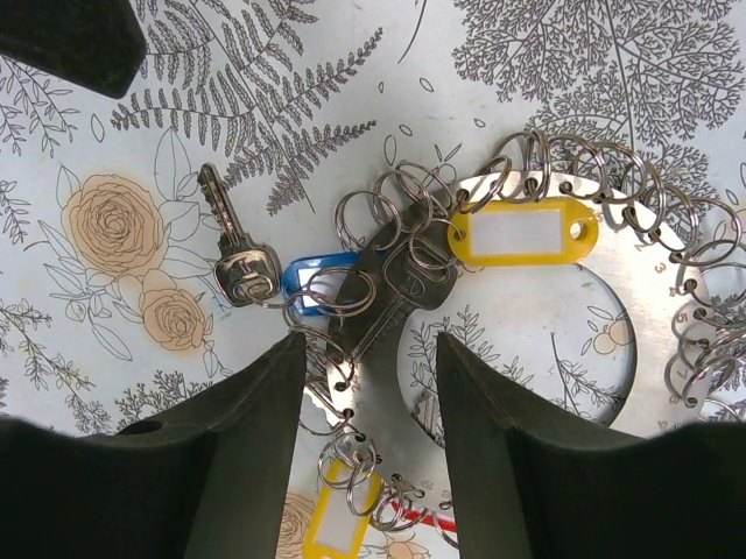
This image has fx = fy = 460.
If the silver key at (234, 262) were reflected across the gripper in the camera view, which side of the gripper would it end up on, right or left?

right

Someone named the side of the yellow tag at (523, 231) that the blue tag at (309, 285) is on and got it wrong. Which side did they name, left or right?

right

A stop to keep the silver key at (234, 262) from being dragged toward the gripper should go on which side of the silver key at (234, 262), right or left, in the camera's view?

right

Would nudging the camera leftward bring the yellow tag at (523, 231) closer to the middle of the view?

no

